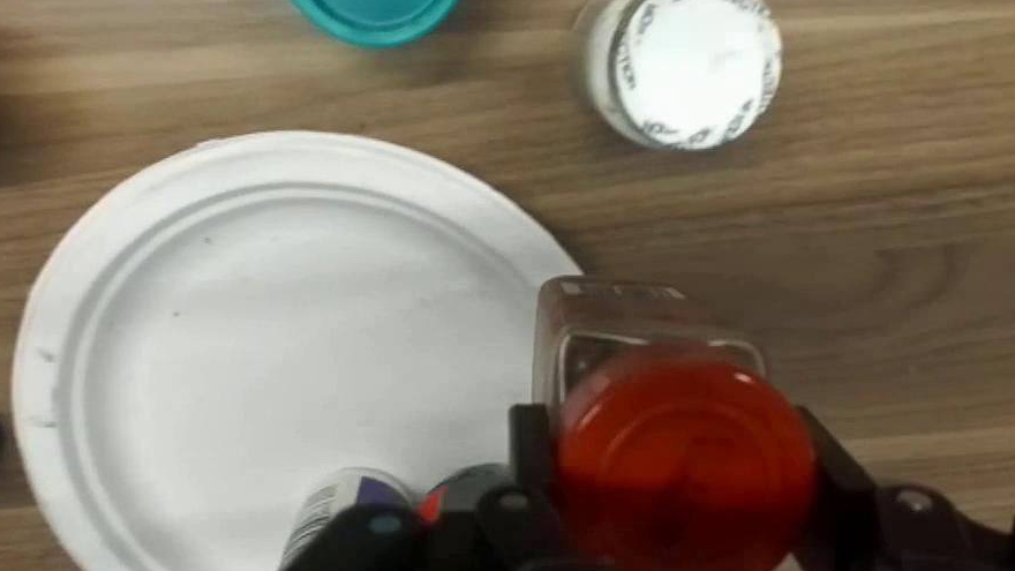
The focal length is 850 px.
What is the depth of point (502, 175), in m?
0.289
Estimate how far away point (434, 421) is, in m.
0.319
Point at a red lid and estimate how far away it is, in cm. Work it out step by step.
Pixel: (685, 479)
Opposite edges: (580, 385), (782, 558)
Size in pixels = √((782 − 580)² + (558 − 385)²) = 266 px
Real size ≈ 4.5 cm
Depth = focal length × real size / size in pixels = 850 × 4.5 / 266 = 14.4 cm
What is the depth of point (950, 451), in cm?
33.4
